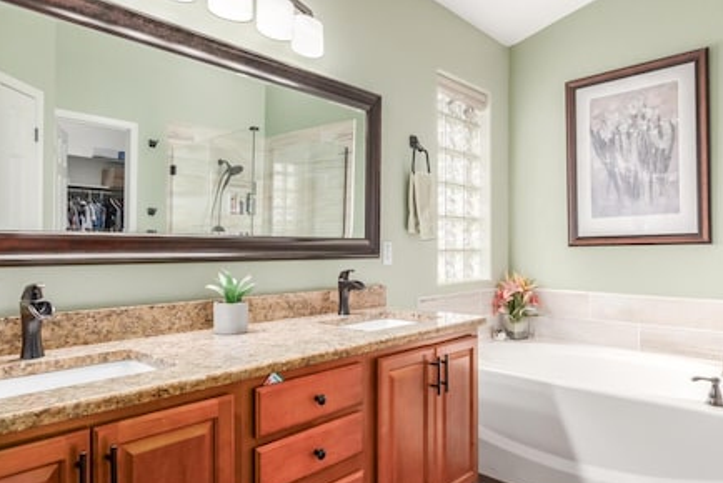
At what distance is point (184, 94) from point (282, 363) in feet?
3.53

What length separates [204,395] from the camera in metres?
1.25

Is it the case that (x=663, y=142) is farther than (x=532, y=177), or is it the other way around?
(x=532, y=177)

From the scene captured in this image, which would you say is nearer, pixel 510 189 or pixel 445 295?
pixel 445 295

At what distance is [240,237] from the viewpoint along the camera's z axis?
2.02 meters

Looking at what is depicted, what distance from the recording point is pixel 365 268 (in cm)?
263

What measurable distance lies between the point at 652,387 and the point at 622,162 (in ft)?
4.39

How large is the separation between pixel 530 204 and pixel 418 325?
2001mm

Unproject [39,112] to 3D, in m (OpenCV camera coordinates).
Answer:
(-0.97, -0.39, 1.50)

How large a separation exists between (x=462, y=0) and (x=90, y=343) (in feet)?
9.08

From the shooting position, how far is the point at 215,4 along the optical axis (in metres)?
1.90

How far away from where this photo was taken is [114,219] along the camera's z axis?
1649 mm

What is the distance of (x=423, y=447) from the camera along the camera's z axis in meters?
1.96

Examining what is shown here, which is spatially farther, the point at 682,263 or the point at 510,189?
the point at 510,189

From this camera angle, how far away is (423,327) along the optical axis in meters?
1.97

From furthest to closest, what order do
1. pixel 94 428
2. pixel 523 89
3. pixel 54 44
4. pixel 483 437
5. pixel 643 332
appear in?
pixel 523 89
pixel 643 332
pixel 483 437
pixel 54 44
pixel 94 428

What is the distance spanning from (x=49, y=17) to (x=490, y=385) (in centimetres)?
243

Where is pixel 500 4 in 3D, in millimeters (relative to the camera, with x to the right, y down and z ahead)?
(855, -1469, 3220)

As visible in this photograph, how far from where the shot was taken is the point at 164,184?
178cm

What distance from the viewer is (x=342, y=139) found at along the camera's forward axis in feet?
8.22

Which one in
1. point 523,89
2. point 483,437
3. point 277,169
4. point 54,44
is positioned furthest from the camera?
point 523,89

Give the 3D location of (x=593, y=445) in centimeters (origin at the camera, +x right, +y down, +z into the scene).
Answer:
(103, 91, 231)

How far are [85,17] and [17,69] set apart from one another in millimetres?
281
